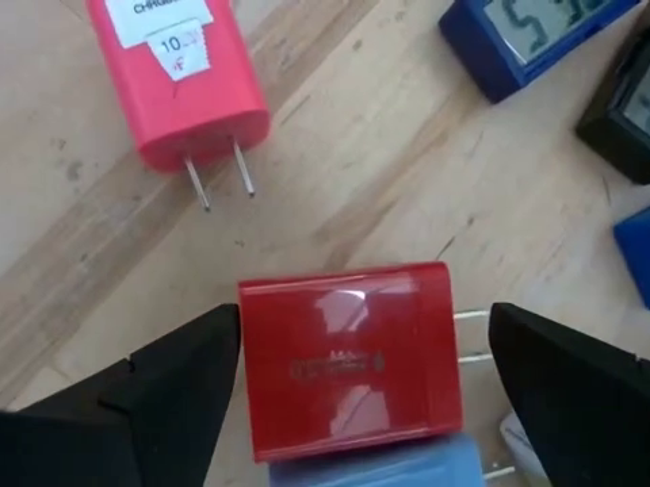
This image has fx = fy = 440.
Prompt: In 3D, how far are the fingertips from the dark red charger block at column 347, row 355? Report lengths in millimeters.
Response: about 20 mm

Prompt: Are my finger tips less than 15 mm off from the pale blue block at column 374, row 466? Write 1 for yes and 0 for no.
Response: 0

